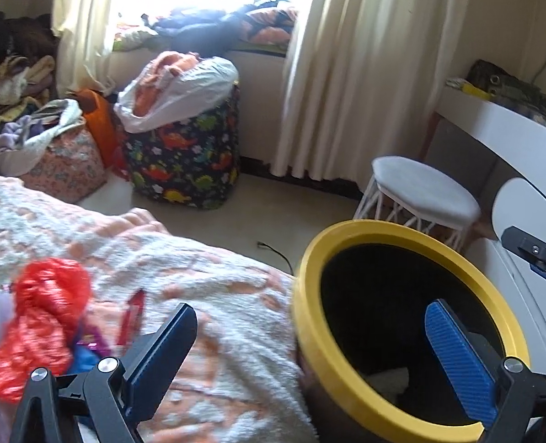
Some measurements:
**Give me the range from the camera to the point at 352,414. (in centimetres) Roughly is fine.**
14 centimetres from the camera.

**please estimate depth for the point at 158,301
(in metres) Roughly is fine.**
0.23 metres or so.

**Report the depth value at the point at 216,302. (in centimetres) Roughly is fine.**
The point at 216,302 sits about 24 centimetres away.

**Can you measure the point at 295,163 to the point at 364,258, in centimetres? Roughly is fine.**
The distance is about 100 centimetres.

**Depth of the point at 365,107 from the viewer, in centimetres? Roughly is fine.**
Maybe 112 centimetres.

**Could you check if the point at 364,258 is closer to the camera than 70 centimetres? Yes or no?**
yes

